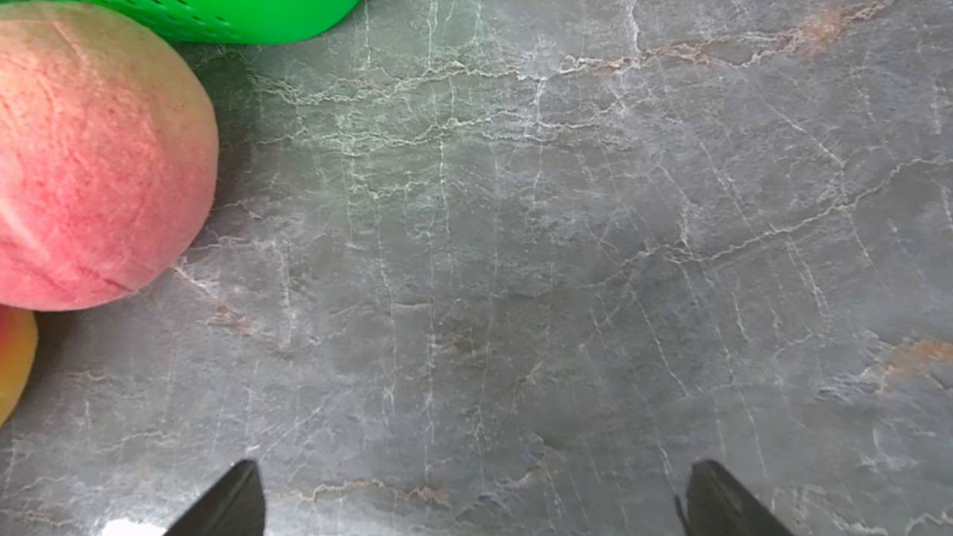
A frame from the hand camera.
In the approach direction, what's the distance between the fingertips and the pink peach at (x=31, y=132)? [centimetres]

Roughly 4.2 centimetres ahead of the tips.

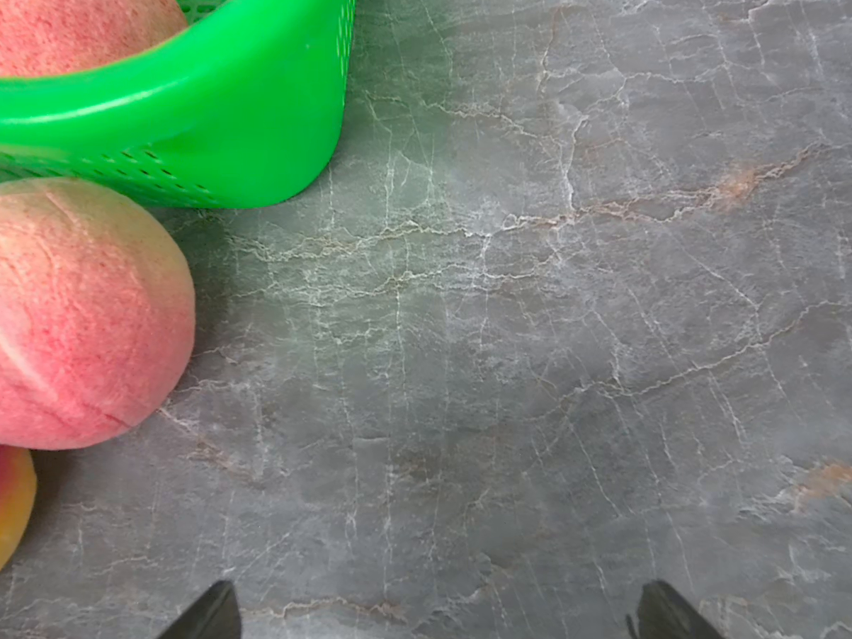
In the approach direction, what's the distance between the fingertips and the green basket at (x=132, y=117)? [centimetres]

Roughly 3.7 centimetres ahead of the tips.

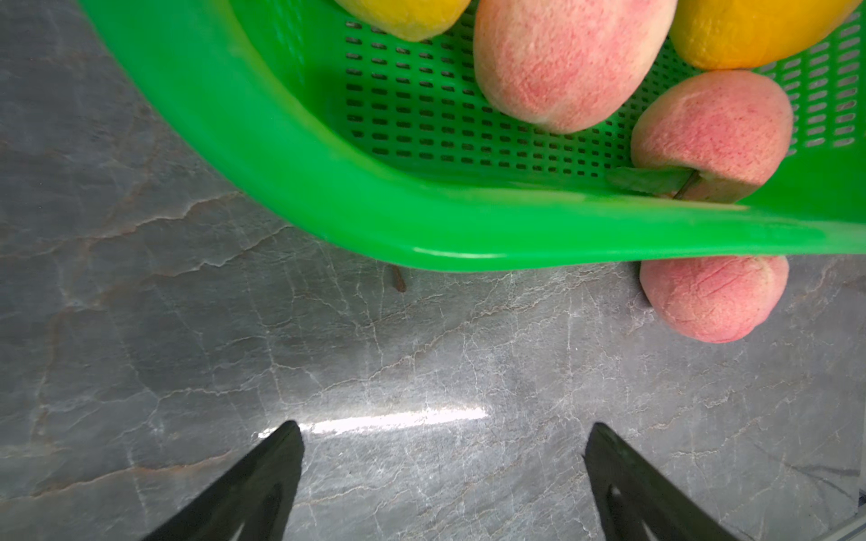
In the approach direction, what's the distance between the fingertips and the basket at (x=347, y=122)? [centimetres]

Roughly 9.0 centimetres ahead of the tips.

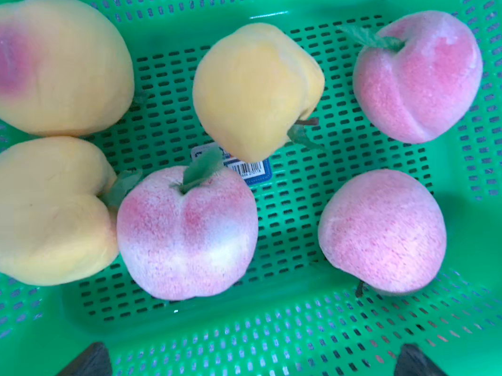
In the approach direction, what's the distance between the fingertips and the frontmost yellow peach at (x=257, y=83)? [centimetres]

Roughly 10.7 centimetres ahead of the tips.

